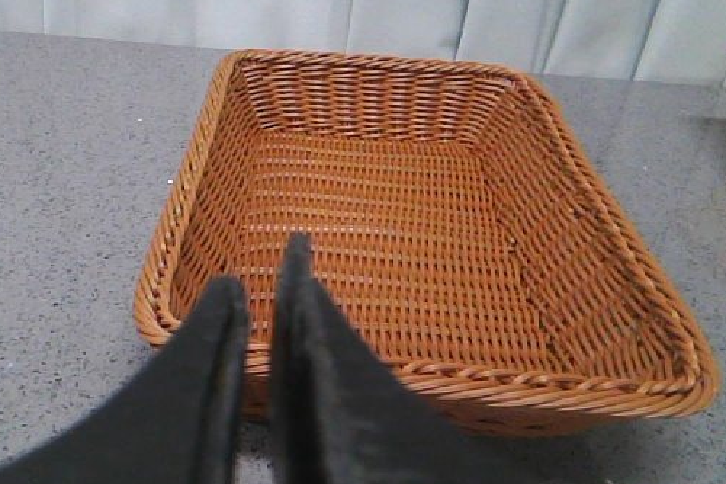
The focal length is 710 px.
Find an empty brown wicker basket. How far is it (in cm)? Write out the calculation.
Pixel: (185, 185)
Opposite edges: (159, 223), (655, 260)
Size in pixels = √((655 − 159)² + (260 − 223)²) = 497 px
Actual size ≈ 24.3 cm
Depth = focal length × actual size / size in pixels = 710 × 24.3 / 497 = 34.7 cm
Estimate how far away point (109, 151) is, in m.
0.547
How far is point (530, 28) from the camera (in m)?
0.727
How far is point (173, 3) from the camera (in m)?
0.738
